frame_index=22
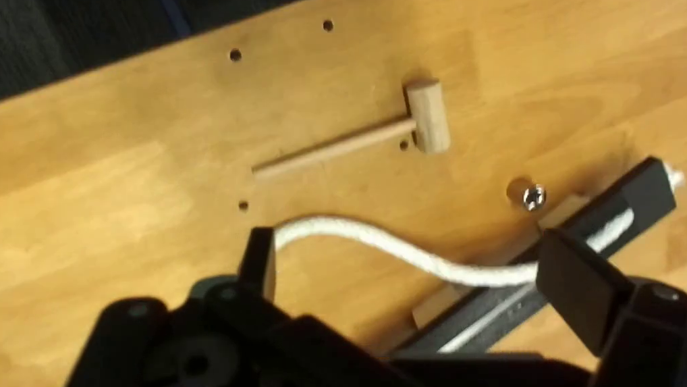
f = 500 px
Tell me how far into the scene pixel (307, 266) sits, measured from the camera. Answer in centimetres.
47.9 cm
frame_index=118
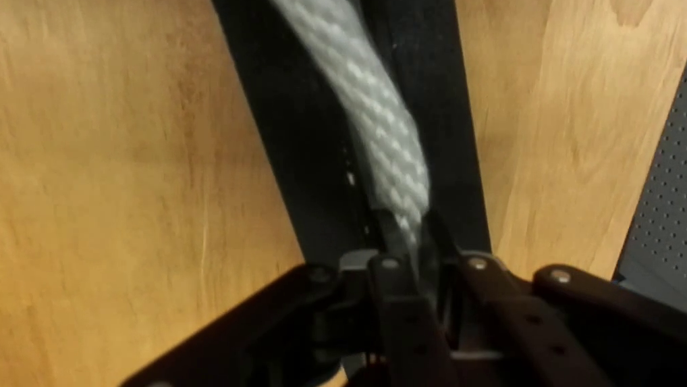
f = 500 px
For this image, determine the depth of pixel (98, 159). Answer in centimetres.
20.4 cm
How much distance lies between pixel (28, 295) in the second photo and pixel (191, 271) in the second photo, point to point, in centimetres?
7.6 cm
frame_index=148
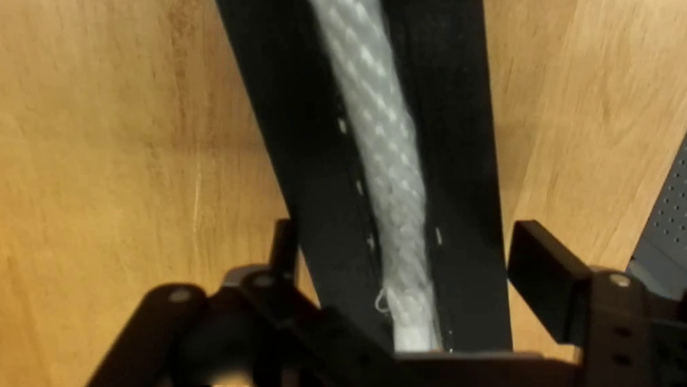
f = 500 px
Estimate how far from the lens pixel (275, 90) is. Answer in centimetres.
13.7 cm
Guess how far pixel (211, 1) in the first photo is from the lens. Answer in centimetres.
115.7 cm
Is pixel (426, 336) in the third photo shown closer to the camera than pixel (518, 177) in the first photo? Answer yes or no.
yes
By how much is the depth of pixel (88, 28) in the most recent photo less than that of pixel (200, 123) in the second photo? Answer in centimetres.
3.1 cm
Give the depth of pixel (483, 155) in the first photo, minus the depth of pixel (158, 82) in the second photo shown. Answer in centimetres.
29.8 cm
